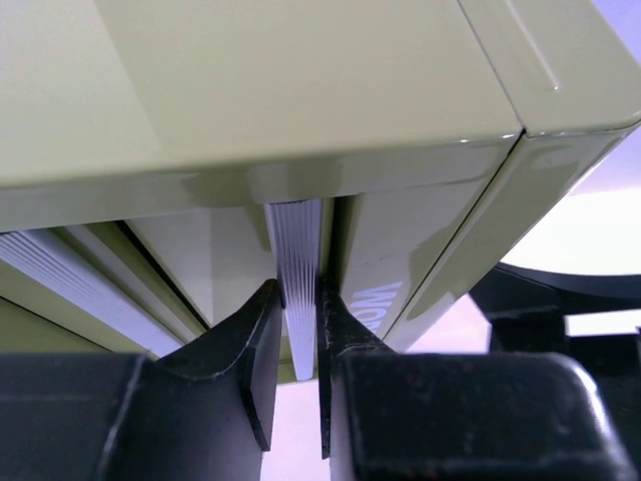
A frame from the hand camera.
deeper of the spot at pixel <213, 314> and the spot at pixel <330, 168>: spot at pixel <213, 314>
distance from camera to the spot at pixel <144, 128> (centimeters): 7.0
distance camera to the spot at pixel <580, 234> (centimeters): 63.7
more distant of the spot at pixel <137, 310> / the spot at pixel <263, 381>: spot at pixel <137, 310>
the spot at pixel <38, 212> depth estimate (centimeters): 7.4
